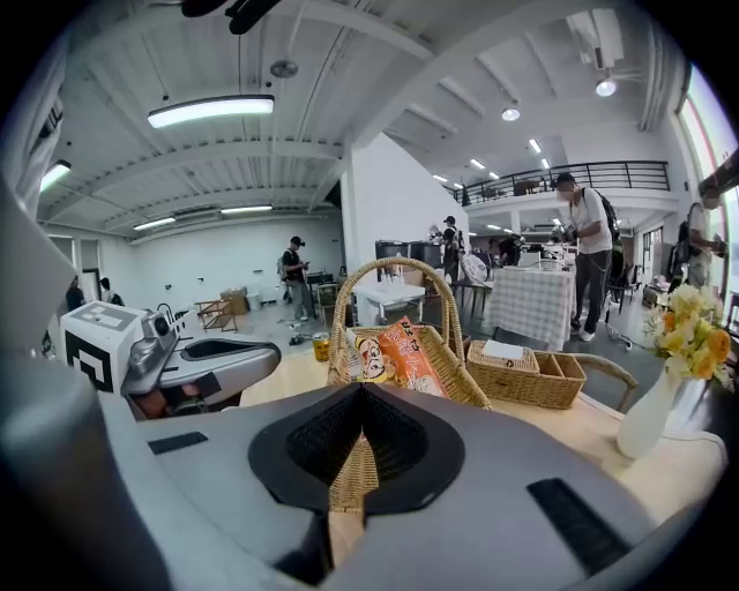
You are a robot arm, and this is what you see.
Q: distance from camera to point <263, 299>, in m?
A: 4.52
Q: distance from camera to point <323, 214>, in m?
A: 4.70
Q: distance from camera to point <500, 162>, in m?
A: 3.70
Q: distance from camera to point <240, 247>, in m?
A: 4.03
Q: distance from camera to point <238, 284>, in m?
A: 4.14
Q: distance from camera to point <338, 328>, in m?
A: 0.20
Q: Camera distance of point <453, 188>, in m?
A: 5.38
